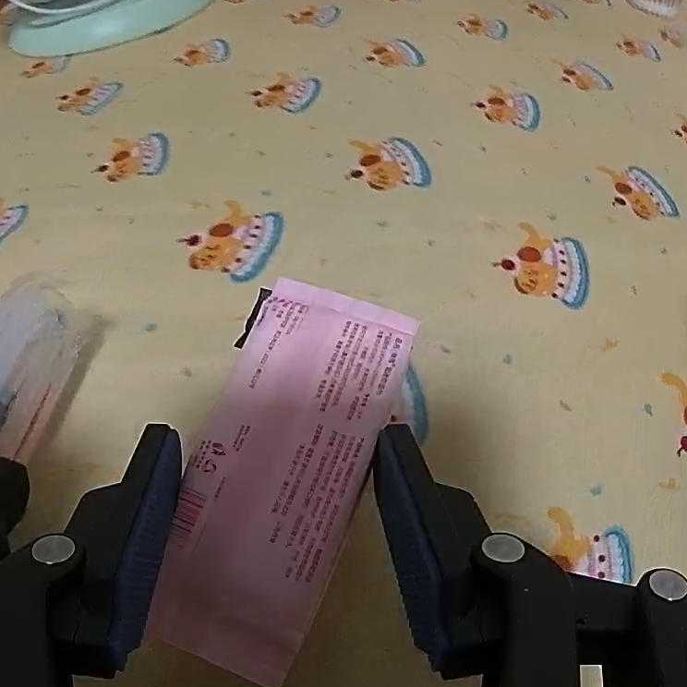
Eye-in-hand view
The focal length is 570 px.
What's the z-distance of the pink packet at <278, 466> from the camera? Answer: 0.116 m
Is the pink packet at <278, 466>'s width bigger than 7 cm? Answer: No
